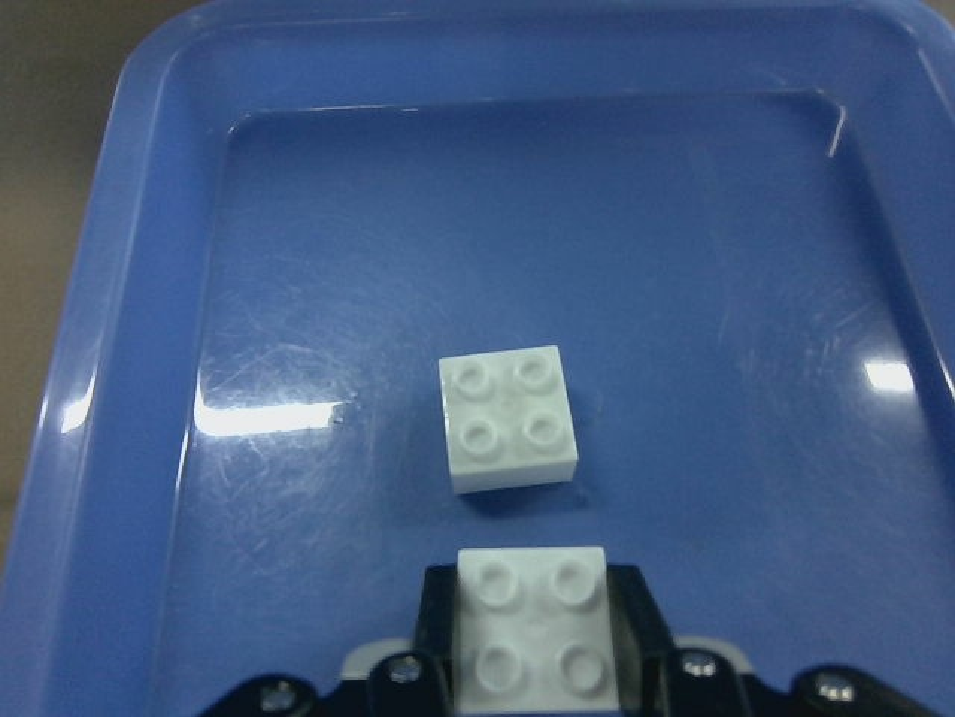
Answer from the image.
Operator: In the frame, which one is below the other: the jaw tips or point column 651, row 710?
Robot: Point column 651, row 710 appears below the jaw tips in the frame.
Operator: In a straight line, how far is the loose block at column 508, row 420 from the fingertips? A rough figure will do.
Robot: The fingertips are 5 cm from the loose block at column 508, row 420.
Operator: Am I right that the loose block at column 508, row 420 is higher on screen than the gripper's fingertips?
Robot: Yes.
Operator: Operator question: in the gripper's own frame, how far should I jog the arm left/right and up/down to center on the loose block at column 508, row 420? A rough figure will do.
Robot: The in-plane displacement from the gripper axis to the loose block at column 508, row 420 amounts to 1 cm left and 4 cm up.
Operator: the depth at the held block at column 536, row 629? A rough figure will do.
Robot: It's about 14 cm away.
